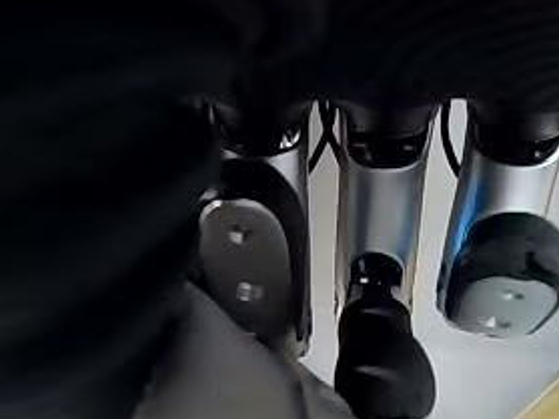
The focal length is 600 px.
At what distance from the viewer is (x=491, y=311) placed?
0.116 metres

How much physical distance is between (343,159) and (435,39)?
5.7cm

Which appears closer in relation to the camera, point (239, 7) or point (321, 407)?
point (239, 7)

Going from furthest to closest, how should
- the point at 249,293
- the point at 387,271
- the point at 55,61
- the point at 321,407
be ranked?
the point at 387,271, the point at 249,293, the point at 321,407, the point at 55,61

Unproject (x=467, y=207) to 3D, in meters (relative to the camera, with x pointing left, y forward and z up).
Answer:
(-0.037, 0.118, 0.000)

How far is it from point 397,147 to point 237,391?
6.1 cm

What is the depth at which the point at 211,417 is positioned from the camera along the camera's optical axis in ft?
0.237

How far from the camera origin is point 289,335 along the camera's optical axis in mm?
115

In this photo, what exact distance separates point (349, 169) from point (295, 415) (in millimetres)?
62

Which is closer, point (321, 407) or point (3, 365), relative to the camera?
point (3, 365)

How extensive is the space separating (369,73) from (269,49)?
1.6 centimetres

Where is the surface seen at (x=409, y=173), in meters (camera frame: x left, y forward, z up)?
(-0.027, 0.126, 0.007)

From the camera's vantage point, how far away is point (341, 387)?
0.105 meters

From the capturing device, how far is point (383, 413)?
0.101 m

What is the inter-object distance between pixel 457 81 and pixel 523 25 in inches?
0.45

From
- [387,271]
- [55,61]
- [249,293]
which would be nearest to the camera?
[55,61]

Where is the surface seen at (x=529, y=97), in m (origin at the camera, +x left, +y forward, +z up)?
(-0.035, 0.085, 0.015)

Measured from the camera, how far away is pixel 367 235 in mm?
136

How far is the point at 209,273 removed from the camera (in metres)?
0.105

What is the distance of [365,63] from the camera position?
0.249 ft

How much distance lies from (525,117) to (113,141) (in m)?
0.066

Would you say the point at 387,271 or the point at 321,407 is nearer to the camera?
the point at 321,407

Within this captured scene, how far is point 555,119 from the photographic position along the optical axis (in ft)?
0.313
